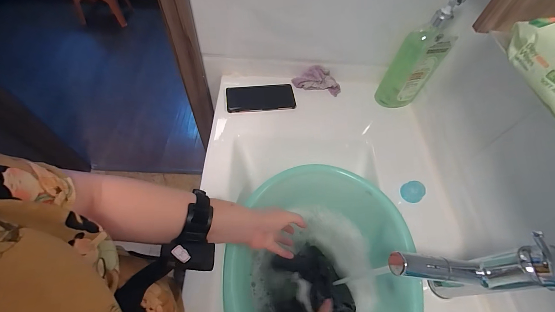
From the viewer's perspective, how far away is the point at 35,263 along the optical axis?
200mm

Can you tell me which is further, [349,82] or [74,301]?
[349,82]

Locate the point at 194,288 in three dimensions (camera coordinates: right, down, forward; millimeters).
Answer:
(-137, 217, 423)

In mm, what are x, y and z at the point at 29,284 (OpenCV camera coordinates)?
(-185, 96, 192)

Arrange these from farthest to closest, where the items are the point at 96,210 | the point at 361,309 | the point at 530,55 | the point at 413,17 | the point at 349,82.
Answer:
the point at 349,82 → the point at 413,17 → the point at 361,309 → the point at 96,210 → the point at 530,55

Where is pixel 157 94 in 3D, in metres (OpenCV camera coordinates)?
(-0.842, -0.429, 1.801)

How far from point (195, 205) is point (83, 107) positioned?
76.71 inches

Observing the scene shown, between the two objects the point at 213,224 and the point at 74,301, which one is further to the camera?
the point at 213,224

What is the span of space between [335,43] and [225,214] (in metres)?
0.510

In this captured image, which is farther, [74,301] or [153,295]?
[153,295]

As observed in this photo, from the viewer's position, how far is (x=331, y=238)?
57.2cm

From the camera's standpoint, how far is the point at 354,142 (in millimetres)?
634

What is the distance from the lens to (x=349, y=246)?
1.856ft

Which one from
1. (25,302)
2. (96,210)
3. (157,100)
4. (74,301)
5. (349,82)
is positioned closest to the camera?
(25,302)

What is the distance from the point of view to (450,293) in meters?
0.425

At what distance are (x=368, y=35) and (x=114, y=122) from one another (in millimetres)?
1792

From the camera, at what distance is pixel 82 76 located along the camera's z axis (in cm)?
188.3

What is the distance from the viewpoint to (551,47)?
0.244 metres

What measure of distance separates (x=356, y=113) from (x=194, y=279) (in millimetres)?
527

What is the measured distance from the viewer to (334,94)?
68.5 cm

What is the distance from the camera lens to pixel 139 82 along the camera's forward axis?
194.2 centimetres

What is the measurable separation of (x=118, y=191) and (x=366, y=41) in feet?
2.040

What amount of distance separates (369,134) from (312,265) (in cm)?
33.6
